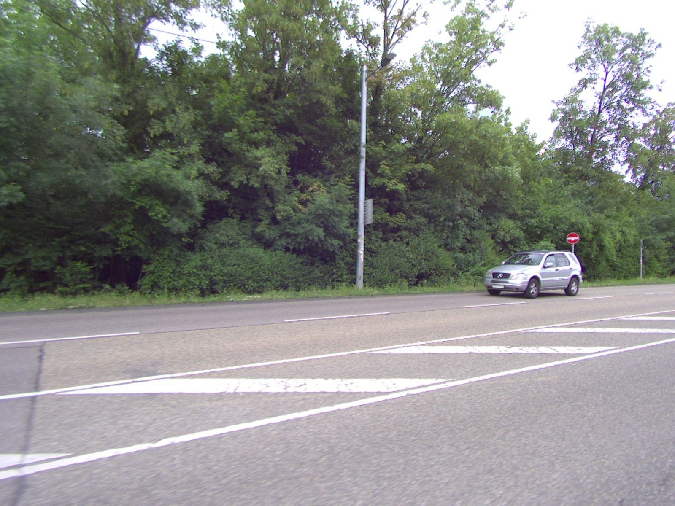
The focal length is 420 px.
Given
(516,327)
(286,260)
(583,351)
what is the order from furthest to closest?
(286,260), (516,327), (583,351)

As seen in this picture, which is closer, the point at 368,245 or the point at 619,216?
the point at 368,245

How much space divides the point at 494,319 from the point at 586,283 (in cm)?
1323

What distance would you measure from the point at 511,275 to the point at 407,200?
5.65 m

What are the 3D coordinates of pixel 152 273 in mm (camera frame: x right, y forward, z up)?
(-5566, 12263, -583)

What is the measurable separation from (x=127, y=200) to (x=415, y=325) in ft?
27.0

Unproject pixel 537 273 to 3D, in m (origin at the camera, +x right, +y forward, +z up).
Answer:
(7.51, 15.99, -0.76)

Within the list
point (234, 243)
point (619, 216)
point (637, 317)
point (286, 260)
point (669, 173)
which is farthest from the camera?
point (669, 173)

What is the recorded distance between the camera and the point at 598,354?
6496 mm

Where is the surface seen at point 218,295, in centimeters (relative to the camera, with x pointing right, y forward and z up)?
(-358, 1236, -124)

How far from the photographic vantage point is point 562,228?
23.7 metres

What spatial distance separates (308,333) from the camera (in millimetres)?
7670

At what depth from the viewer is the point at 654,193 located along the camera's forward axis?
1275 inches

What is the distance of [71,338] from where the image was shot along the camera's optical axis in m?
6.99

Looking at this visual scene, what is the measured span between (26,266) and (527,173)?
25209 mm

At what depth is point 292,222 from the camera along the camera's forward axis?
15.0m

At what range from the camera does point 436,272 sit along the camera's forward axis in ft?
61.2

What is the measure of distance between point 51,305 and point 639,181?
140 ft

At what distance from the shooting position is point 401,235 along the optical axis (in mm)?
18135

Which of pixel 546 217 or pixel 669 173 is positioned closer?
pixel 546 217

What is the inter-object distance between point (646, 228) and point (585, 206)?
5.33 meters

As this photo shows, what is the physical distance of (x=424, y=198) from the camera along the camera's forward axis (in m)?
19.0
